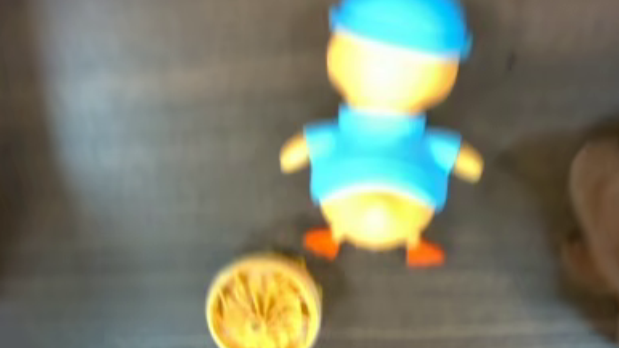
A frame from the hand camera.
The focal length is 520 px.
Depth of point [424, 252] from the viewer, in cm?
Close to 23.1 centimeters.
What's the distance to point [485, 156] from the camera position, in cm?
23.2 centimeters or so.
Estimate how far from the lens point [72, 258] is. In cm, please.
About 25.8 centimeters from the camera.
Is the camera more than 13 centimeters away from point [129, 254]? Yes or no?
Yes.
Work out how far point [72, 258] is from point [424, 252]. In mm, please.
Close to 173 millimeters.
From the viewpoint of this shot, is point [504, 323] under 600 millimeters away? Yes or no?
Yes.
